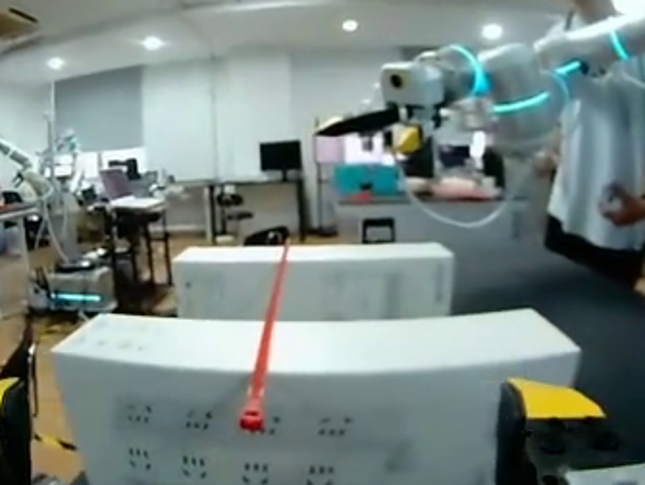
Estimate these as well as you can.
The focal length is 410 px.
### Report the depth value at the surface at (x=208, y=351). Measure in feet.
0.6

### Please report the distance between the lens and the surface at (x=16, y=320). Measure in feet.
7.2

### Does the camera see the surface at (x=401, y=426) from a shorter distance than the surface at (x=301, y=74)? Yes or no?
yes

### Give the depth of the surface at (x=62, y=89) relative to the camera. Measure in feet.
16.0

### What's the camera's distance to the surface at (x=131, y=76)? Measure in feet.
16.1

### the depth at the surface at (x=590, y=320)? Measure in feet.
1.5

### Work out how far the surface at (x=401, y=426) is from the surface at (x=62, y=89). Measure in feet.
21.4

